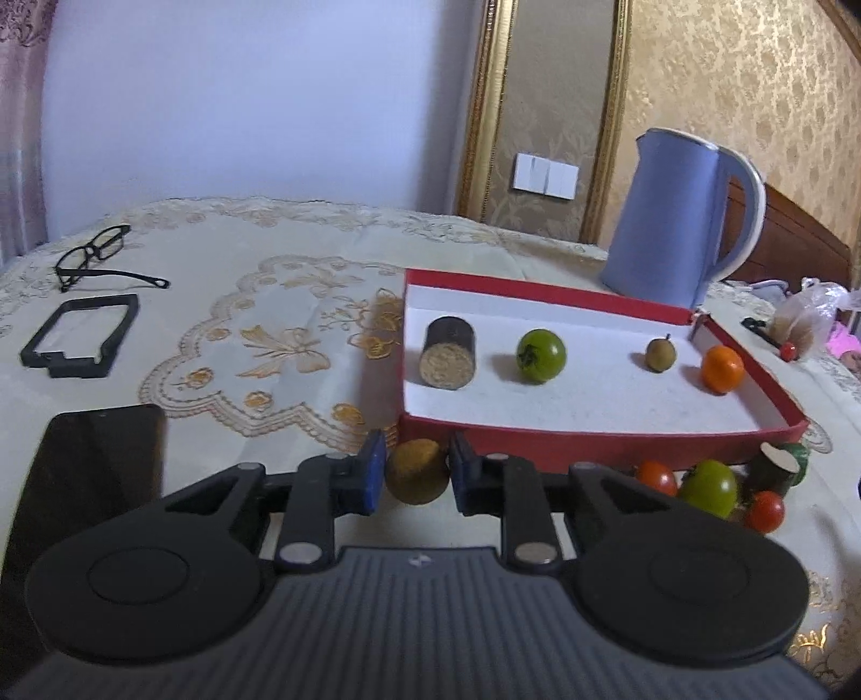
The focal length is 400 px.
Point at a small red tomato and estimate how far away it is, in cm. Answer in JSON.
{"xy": [656, 475], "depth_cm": 16.6}
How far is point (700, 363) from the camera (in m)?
0.323
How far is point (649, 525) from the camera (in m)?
0.061
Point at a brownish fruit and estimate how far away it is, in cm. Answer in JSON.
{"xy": [417, 472], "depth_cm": 12.9}
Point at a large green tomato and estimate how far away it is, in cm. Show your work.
Location: (542, 356)
Opposite edges: (528, 332), (553, 377)
Apparent size = √((553 − 528)² + (377 − 332)²) = 51 px
Physical size ≈ 3.4 cm
Distance = focal length × physical size / apparent size = 400 × 3.4 / 51 = 26.7 cm
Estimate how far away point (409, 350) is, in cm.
27.7
